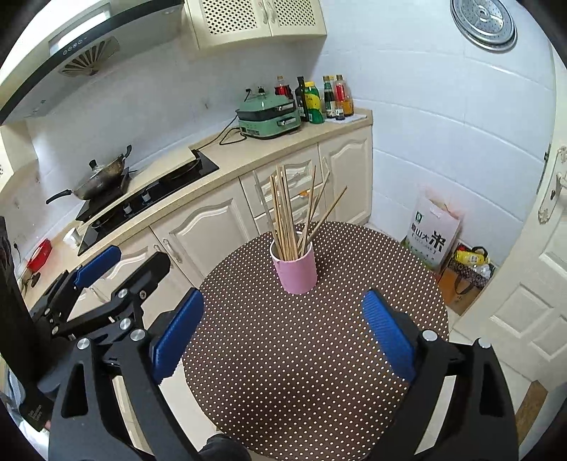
> How far from the camera would you say point column 321, row 120 is? Roughly is fine.
It's 1.01 metres away.
> What's the camera's distance to point column 434, row 323? Roughly is fine.
Point column 434, row 323 sits about 0.30 metres away.
> Which is farther out, point column 360, row 211 or point column 202, row 260?
That's point column 360, row 211.
> From the camera, how far is point column 274, row 390? Roughly is fine.
Roughly 0.29 metres.
> Find the depth of point column 316, row 149. Roughly is fine.
Point column 316, row 149 sits about 0.93 metres away.
